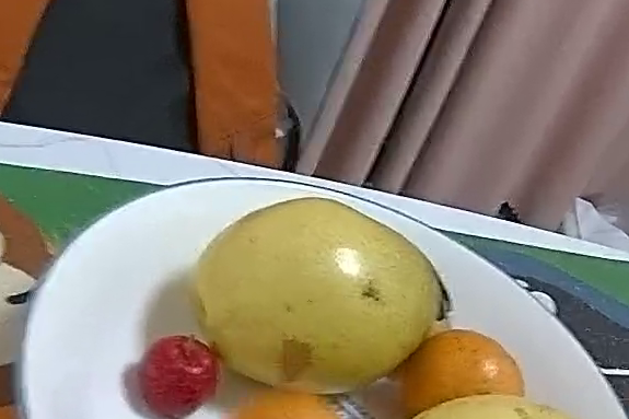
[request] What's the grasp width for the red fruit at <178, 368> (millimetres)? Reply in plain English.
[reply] Maybe 27 mm.
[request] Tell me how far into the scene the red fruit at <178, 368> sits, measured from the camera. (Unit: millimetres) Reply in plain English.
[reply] Looks like 245 mm.
